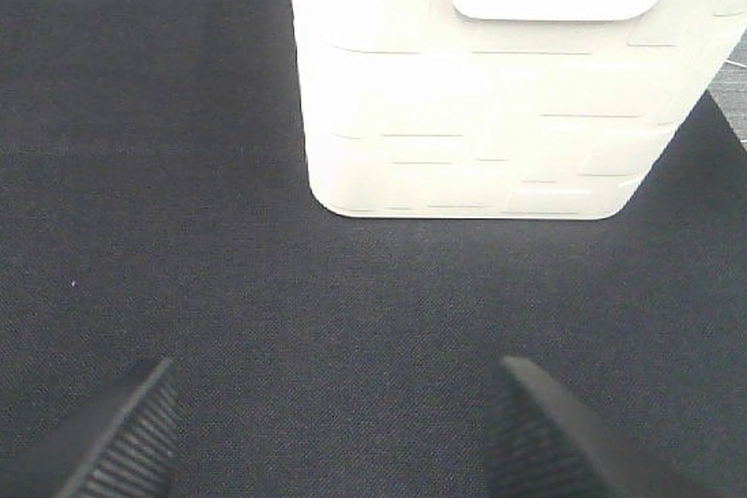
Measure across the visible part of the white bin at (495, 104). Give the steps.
Real size: about 21.3 cm
Opposite edges: (299, 72), (716, 72)
Size in the image = 716 - 299 = 417 px
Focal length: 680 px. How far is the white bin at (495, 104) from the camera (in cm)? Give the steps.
Depth = focal length * real size / size in the image = 680 * 21.3 / 417 = 34.7 cm
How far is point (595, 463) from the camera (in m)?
0.088
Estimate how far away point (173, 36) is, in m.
0.564
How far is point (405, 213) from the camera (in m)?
0.445
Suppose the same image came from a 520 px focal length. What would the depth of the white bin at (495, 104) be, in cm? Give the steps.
Depth = focal length * real size / size in the image = 520 * 21.3 / 417 = 26.6 cm
